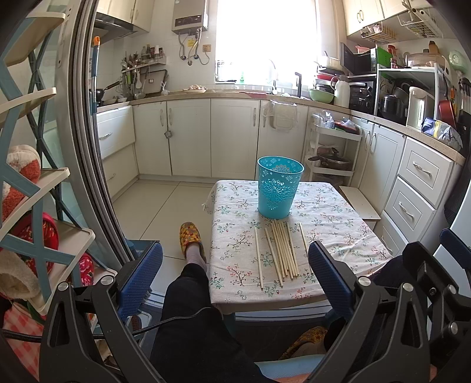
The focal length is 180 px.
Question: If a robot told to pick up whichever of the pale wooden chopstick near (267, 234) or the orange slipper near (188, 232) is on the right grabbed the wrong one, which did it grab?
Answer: the orange slipper

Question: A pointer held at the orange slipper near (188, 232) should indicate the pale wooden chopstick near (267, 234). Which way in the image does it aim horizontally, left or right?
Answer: right

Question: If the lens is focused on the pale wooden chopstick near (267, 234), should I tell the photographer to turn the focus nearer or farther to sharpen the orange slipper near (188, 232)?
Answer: farther

